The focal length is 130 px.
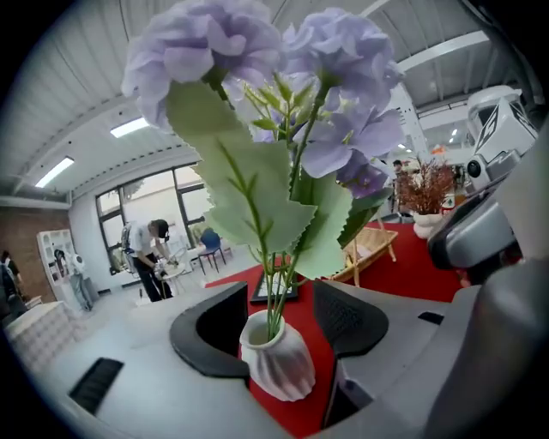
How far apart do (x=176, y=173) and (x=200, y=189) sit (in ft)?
2.543

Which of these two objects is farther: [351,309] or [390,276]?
[390,276]

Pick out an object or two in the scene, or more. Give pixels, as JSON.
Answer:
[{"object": "green stems", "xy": [271, 314]}, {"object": "blooms", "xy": [256, 77]}, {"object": "small white ribbed vase", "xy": [279, 368]}]

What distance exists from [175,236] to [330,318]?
3.131 meters

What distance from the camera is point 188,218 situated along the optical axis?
2849 millimetres

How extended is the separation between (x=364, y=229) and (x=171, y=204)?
12.129 feet

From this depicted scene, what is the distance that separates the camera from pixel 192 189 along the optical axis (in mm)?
2895

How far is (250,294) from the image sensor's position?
0.979ft

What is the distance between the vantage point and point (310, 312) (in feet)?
0.679

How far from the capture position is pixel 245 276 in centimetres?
40.3

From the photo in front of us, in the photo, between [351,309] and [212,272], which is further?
[212,272]

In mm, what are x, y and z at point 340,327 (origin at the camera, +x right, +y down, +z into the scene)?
(46, 79, 72)

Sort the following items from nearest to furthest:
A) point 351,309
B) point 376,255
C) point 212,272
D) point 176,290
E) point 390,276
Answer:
point 351,309, point 390,276, point 376,255, point 176,290, point 212,272

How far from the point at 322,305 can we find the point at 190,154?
3820mm

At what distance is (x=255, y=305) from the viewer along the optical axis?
0.257 meters

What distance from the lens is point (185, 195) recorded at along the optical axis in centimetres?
282.7

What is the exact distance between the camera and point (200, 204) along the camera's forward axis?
116.88 inches

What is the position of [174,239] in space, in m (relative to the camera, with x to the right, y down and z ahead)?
(-2.147, 0.437, 2.292)
